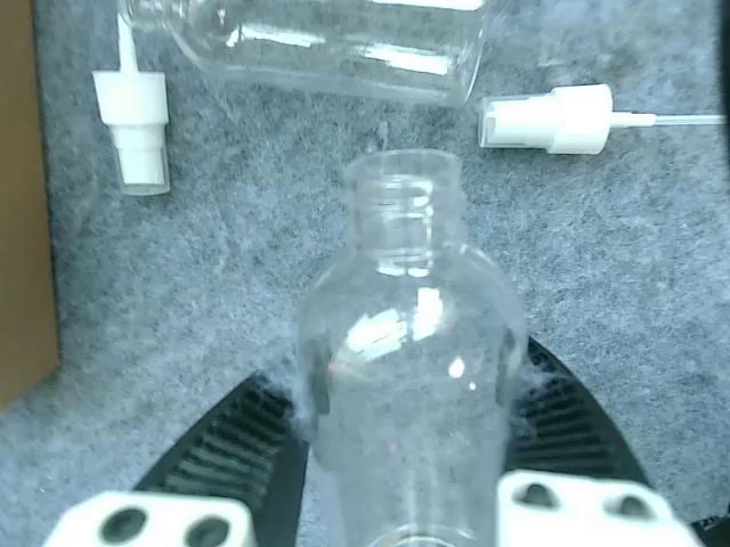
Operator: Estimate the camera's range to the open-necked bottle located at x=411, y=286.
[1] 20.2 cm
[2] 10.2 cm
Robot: 2
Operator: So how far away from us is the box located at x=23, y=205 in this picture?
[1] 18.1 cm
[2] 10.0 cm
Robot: 1
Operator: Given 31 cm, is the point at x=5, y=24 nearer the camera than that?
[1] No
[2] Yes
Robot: 2
